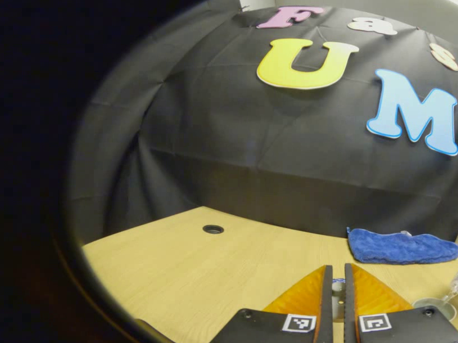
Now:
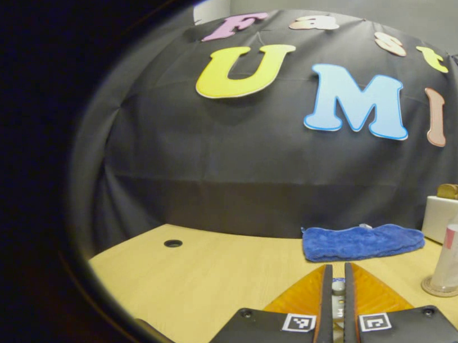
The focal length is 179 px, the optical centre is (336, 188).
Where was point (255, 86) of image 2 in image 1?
[322, 81]
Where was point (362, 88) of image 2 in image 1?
[421, 100]
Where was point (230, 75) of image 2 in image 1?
[294, 66]
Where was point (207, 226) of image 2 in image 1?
[249, 214]
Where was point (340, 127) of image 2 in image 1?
[399, 135]
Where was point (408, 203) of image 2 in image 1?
[447, 216]
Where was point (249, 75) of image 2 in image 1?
[315, 69]
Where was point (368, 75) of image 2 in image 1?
[426, 87]
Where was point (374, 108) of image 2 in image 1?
[431, 121]
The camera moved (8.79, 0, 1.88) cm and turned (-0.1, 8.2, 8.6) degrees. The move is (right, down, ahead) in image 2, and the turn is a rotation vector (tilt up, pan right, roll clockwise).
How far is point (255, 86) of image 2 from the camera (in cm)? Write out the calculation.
In image 1: (322, 81)
Lens distortion: too large to triangulate
Estimated depth ≈ 46.2 cm
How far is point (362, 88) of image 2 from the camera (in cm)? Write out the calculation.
In image 1: (421, 100)
Lens distortion: too large to triangulate
Estimated depth ≈ 59.2 cm
